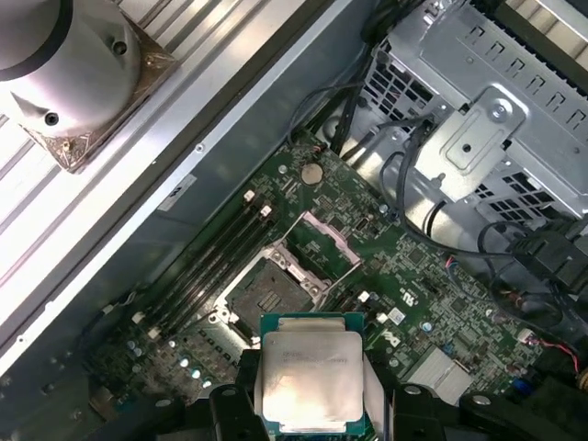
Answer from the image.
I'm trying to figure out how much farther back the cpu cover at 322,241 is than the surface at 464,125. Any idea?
7.8 centimetres.
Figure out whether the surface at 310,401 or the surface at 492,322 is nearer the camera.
The surface at 310,401.
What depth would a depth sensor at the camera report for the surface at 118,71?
33.8 centimetres.
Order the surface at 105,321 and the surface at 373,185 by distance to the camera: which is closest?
The surface at 105,321.
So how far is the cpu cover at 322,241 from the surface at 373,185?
7.6 centimetres.
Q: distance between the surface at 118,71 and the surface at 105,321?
22.8 centimetres.
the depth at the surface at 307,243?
33.9 centimetres.
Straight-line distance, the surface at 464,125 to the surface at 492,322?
18.5 centimetres.
